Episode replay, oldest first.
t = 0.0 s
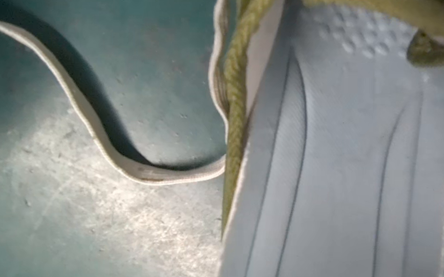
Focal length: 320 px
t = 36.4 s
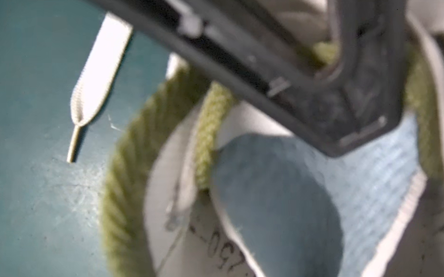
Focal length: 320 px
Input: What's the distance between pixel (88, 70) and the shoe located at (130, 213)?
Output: about 0.131 m
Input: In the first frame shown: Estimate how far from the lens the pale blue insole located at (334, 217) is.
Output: about 0.078 m
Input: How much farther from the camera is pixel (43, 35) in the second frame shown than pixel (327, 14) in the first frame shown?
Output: 0.096 m
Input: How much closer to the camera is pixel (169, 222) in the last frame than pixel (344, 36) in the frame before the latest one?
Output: 0.021 m
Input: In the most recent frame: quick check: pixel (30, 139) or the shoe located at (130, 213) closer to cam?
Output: the shoe located at (130, 213)
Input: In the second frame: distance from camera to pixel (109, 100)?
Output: about 0.172 m
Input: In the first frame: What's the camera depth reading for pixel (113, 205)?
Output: about 0.176 m
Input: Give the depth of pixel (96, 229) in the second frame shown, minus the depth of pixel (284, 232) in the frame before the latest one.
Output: 0.091 m
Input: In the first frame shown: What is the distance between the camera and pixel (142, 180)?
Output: about 0.167 m
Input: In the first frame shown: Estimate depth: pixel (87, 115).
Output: about 0.164 m
